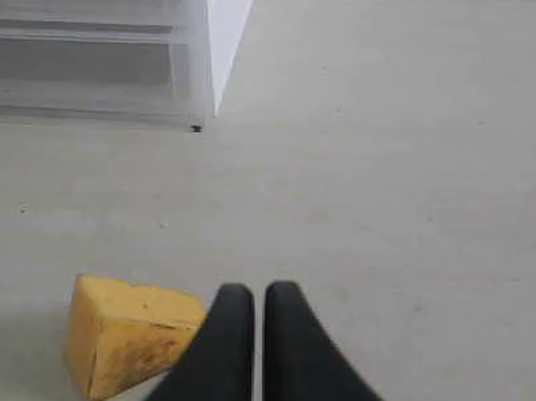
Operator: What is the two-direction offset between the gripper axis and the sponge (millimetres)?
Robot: Left: 57 mm, then down: 101 mm
